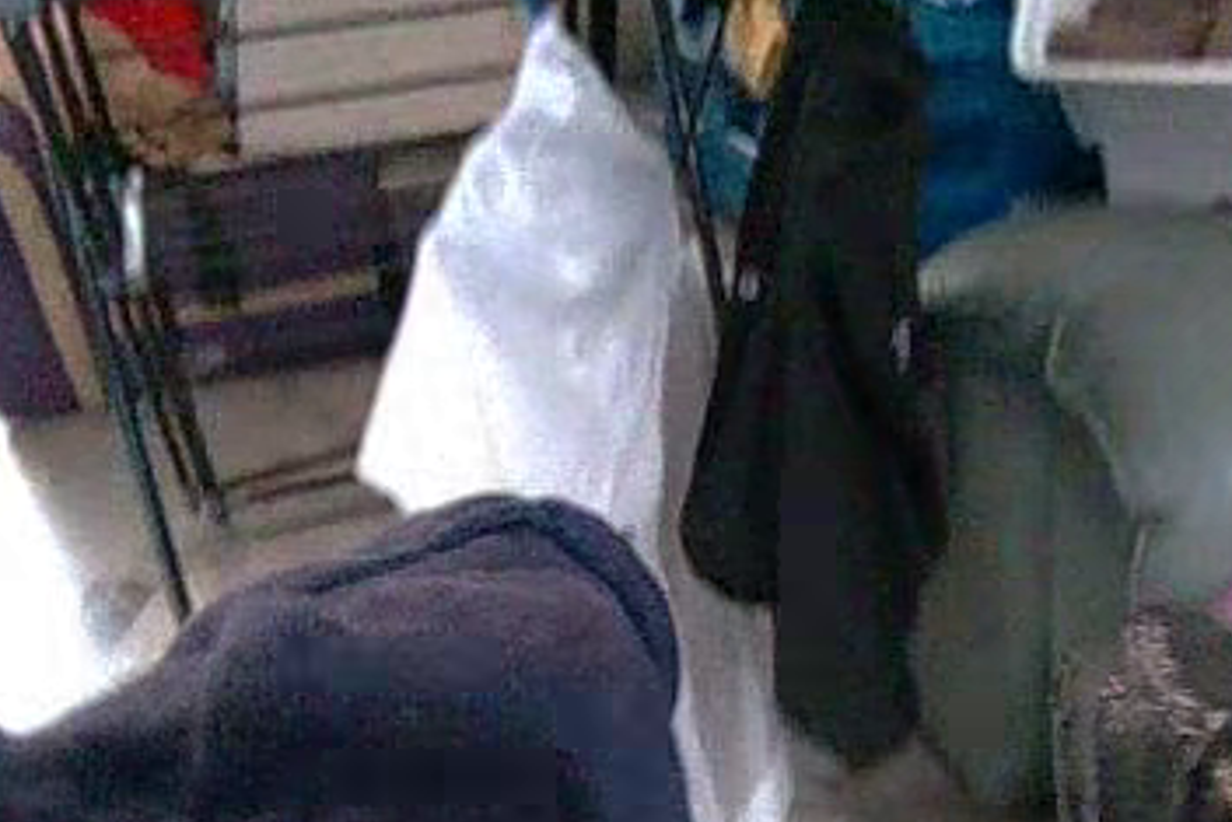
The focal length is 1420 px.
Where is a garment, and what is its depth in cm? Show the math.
Position in the image: (813, 505)
Opposite edges: (786, 709), (885, 6)
Size in the image = sqrt((885 - 786)^2 + (709 - 6)^2) = 710 px
Physical size ≈ 42.4 cm
Distance from the camera = focal length * physical size / size in the image = 1420 * 42.4 / 710 = 84.8 cm
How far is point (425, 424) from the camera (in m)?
0.68
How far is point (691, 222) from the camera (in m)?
0.92
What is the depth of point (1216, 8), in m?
1.03
